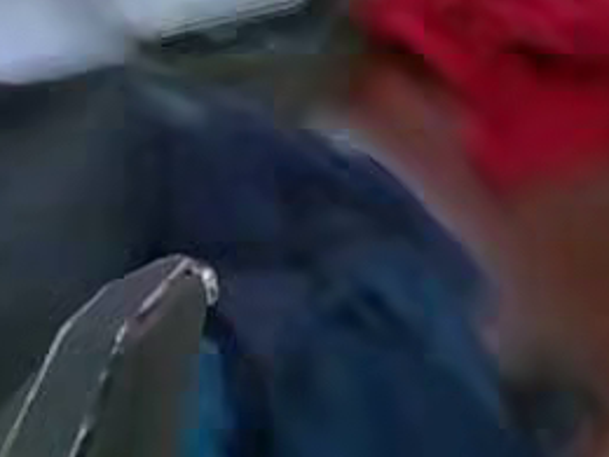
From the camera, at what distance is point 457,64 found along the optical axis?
21.42 inches

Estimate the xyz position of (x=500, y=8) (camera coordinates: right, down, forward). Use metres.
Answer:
(0.115, -0.131, 0.551)

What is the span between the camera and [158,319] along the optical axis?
9.7 centimetres

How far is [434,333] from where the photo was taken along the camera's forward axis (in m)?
0.30

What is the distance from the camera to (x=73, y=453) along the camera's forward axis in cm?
7.8

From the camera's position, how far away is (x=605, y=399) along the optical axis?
35.6 cm

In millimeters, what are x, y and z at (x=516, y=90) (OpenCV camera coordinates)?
(114, -75, 505)

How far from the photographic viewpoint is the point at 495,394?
299 mm

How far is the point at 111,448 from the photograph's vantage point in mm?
84

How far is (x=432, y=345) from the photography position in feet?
0.98

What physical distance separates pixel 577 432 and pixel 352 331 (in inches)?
4.47

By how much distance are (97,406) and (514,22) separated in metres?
0.49

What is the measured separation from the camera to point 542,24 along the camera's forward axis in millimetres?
520

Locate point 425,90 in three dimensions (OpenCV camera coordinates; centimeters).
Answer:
(6.9, -8.1, 54.9)

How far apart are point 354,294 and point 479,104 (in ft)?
0.79
